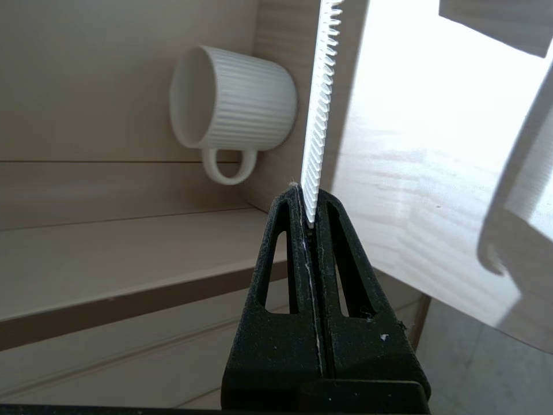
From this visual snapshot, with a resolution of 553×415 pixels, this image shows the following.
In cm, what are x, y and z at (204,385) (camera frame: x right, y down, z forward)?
(-11.4, 28.3, 58.6)

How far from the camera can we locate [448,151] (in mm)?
262

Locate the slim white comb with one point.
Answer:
(322, 98)

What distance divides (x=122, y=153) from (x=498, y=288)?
0.345 m

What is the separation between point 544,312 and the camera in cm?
23.2

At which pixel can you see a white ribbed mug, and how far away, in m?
(232, 109), 0.330 m

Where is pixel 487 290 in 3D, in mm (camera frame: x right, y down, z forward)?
(143, 57, 252)

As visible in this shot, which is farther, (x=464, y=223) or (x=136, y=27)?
(x=136, y=27)

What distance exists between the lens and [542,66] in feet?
0.717

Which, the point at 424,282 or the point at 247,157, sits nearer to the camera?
the point at 424,282

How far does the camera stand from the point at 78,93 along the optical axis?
333 millimetres

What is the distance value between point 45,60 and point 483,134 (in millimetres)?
347

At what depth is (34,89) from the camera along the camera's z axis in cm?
31.6

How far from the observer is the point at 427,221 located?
0.277 meters

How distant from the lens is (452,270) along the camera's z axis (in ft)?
0.876

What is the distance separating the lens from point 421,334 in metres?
1.233

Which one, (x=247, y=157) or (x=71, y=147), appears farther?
(x=247, y=157)

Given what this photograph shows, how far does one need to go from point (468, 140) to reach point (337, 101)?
0.115 meters

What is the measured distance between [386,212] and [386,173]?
3.2cm
